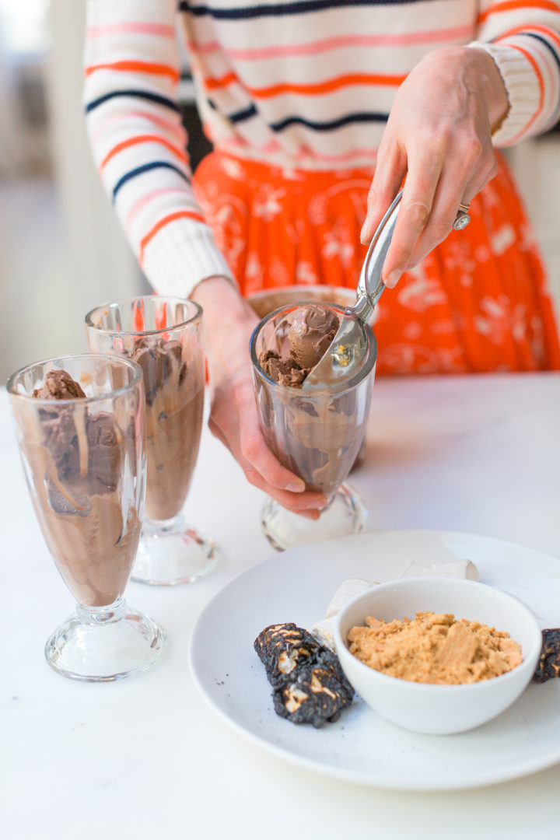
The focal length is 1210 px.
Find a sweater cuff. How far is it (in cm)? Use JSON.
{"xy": [515, 91], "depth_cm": 86.7}
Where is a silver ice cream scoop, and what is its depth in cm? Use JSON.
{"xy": [357, 313], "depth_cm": 76.2}
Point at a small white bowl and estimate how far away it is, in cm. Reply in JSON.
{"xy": [432, 696], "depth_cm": 58.6}
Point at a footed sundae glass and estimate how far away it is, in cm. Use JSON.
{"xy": [88, 505], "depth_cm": 65.8}
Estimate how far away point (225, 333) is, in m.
0.857
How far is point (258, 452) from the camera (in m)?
0.756
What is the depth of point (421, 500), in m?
0.865
